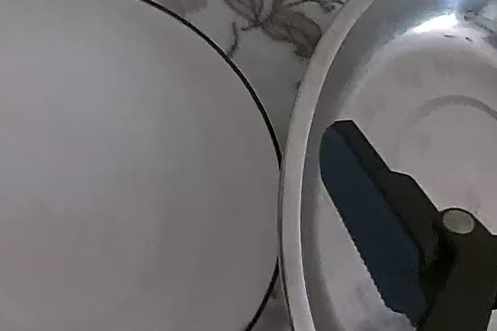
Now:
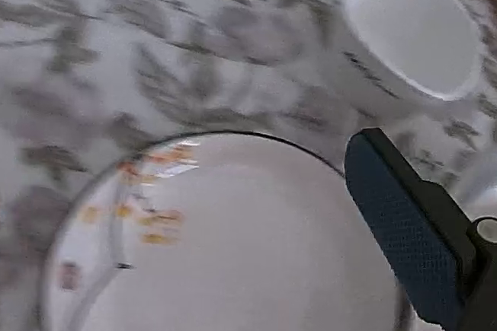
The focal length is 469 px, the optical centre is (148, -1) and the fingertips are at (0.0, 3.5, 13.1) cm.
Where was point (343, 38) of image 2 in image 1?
out of view
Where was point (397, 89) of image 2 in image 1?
out of view
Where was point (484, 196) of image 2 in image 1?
[399, 38]
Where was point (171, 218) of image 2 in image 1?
out of view
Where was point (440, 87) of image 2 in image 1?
out of view
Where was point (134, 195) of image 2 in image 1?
out of view
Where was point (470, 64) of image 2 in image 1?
out of view
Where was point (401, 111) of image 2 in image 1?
out of view
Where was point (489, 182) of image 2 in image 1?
[406, 17]
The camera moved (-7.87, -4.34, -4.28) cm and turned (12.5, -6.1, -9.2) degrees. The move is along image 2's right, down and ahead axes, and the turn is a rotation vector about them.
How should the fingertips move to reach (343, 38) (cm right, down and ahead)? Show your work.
In image 1: out of view, so can't triangulate
Depth ≈ 27.5 cm
Right of the camera ≈ 12.2 cm
Down from the camera ≈ 2.5 cm
From the fingertips = (right, down, depth) - fingertips = (12.2, 2.5, 27.5) - (0.0, 3.5, 13.1) = (12.2, -1.0, 14.4) cm
Between the fingers? no
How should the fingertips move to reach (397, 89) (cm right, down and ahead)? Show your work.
In image 1: out of view, so can't triangulate
Depth ≈ 25.2 cm
Right of the camera ≈ 15.1 cm
Down from the camera ≈ 5.5 cm
From the fingertips = (right, down, depth) - fingertips = (15.1, 5.5, 25.2) - (0.0, 3.5, 13.1) = (15.1, 2.0, 12.1) cm
Between the fingers? no
